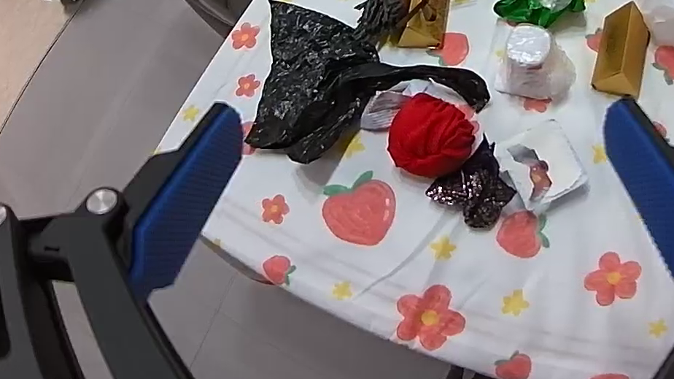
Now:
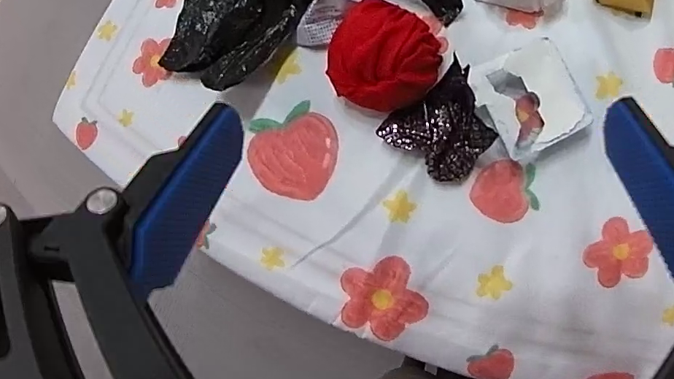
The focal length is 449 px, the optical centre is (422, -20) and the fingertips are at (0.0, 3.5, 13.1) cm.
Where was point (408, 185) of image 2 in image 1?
[449, 232]
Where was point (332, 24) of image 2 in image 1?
[390, 113]
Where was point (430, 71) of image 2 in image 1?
[466, 147]
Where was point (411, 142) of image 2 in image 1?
[452, 199]
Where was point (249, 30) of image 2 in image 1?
[323, 117]
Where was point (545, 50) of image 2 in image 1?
[551, 129]
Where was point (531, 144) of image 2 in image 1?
[541, 198]
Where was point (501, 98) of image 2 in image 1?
[519, 166]
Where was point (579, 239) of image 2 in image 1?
[580, 269]
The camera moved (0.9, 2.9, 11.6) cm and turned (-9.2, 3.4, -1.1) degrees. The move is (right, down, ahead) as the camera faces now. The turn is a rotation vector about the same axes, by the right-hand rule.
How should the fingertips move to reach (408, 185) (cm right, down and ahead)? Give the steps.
In image 1: (449, 232)
Lens distortion: too large to triangulate
Depth by eye: about 30.9 cm
Right of the camera: about -1.0 cm
Down from the camera: about 15.3 cm
From the fingertips = (right, down, depth) - fingertips = (-1.0, 15.3, 30.9) - (0.0, 3.5, 13.1) = (-1.0, 11.8, 17.8) cm
Between the fingers? no
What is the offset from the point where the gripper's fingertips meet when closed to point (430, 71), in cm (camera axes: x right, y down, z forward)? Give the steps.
In image 1: (466, 147)
Lens distortion: small
Corrected for the turn = (466, 147) rotated by (9.2, -3.4, 1.1) degrees = (435, 69)
Parallax in x = 435 - 430 = 5 px, too small to triangulate
Depth by eye: about 31.2 cm
Right of the camera = (x - centre x) * depth / focal length = (430 - 422) * 31.2 / 449 = 0.6 cm
Down from the camera = (y - centre y) * depth / focal length = (71 - (-20)) * 31.2 / 449 = 6.3 cm
From the fingertips = (right, down, depth) - fingertips = (0.6, 6.3, 31.2) - (0.0, 3.5, 13.1) = (0.6, 2.8, 18.1) cm
Between the fingers? no
